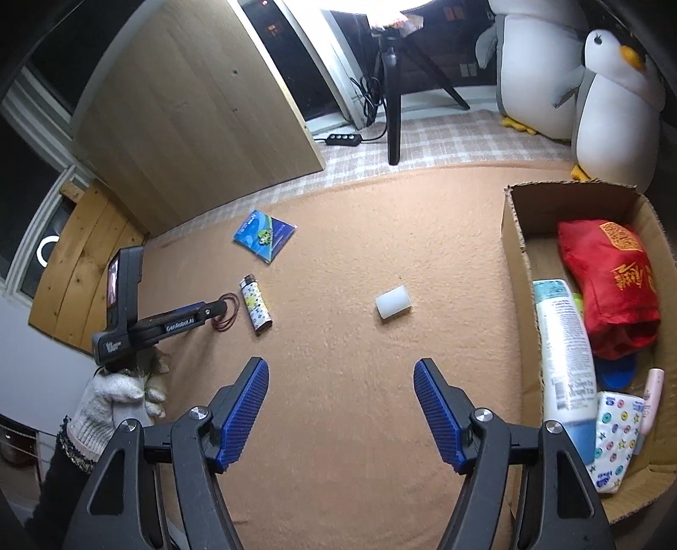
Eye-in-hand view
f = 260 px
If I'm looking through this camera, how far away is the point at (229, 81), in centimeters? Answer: 25.4 centimeters.
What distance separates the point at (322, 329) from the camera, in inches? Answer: 10.1 inches.
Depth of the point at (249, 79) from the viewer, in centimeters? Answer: 25.3 centimeters.
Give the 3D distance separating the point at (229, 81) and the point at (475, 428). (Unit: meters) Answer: 0.440 meters.
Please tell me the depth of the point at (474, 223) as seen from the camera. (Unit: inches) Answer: 9.2 inches.
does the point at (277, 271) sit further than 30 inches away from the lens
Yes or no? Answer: No.
